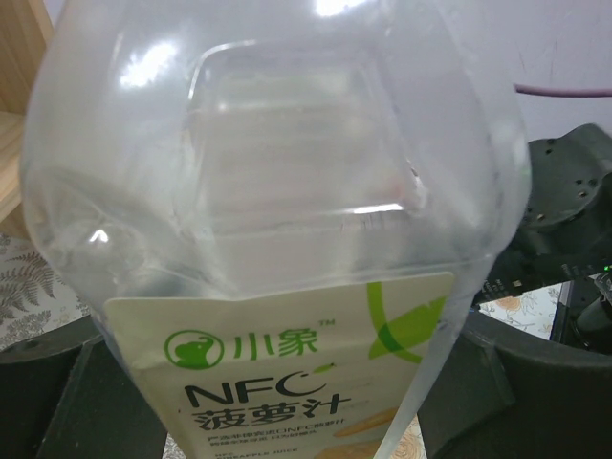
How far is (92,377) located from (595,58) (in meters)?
0.72

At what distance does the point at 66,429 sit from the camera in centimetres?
6.9

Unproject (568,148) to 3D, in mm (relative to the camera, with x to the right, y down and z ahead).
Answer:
(157, -49, 215)

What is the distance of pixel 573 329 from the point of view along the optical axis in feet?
1.56

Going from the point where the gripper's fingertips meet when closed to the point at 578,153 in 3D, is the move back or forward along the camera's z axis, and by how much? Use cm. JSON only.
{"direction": "forward", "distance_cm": 6.1}

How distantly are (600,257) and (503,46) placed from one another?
0.48 m

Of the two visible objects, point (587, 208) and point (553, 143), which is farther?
point (553, 143)

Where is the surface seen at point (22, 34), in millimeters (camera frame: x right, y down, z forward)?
(-220, -158, 295)

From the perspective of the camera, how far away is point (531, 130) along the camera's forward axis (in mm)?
635

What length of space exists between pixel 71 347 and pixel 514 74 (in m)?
0.72

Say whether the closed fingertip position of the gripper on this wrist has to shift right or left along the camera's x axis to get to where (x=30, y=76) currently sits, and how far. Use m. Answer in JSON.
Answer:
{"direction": "left", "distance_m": 0.232}

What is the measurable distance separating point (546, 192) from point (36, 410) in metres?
0.25

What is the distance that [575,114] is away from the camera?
1.924ft

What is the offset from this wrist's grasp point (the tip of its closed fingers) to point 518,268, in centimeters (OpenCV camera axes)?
(15.8, 0.7, 11.6)

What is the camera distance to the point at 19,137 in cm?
33.2

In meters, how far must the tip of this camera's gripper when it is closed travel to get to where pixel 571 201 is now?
0.17

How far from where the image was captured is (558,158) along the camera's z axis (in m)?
0.22

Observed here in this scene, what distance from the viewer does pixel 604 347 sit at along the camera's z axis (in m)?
0.45

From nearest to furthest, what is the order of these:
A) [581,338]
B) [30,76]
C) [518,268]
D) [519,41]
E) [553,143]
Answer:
[553,143] < [518,268] < [30,76] < [581,338] < [519,41]

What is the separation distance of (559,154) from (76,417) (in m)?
0.26

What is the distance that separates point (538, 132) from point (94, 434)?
745 millimetres

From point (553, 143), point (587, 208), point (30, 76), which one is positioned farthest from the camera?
point (30, 76)

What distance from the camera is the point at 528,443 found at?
0.216 ft

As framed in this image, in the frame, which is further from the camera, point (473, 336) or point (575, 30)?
point (575, 30)

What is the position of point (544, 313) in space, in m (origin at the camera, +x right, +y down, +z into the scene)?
(0.333, 0.108, 0.501)

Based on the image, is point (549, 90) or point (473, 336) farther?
point (549, 90)

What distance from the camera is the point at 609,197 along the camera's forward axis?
8.23 inches
